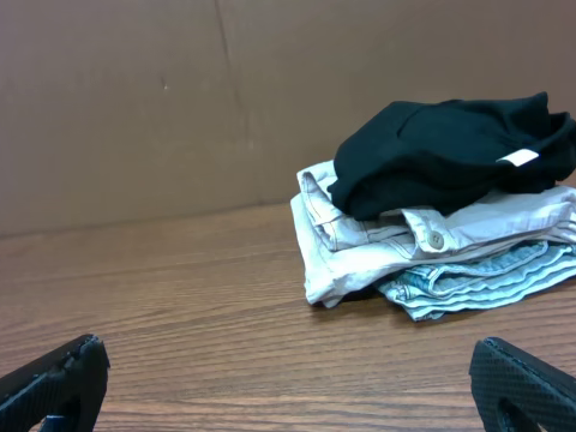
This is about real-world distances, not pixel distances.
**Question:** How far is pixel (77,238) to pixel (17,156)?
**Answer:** 16.4cm

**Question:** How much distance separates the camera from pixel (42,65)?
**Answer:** 55.8cm

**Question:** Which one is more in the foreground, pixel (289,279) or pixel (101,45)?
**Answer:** Pixel (289,279)

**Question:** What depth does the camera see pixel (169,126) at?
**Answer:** 59.4cm

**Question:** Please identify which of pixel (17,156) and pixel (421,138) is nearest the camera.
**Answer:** Pixel (421,138)

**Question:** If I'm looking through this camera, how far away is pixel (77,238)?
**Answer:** 67.2cm

